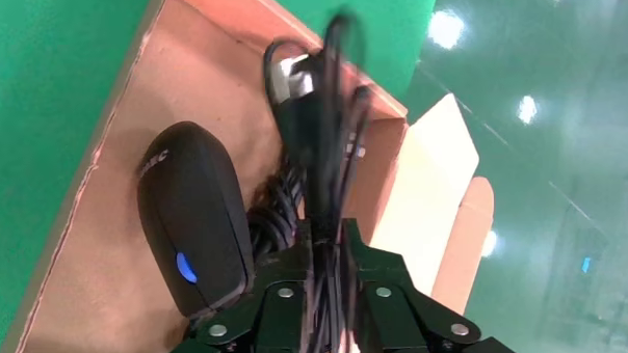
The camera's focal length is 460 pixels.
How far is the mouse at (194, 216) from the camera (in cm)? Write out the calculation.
Actual size ≈ 5.8 cm
Edge pixels: (145, 236), (242, 198)
Apparent size = √((242 - 145)² + (236 - 198)²) = 104 px
Distance = focal length · actual size / apparent size = 460 · 5.8 / 104 = 25.7 cm
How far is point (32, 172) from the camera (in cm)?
23.9
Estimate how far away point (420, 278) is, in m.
0.436
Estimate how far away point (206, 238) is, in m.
0.251
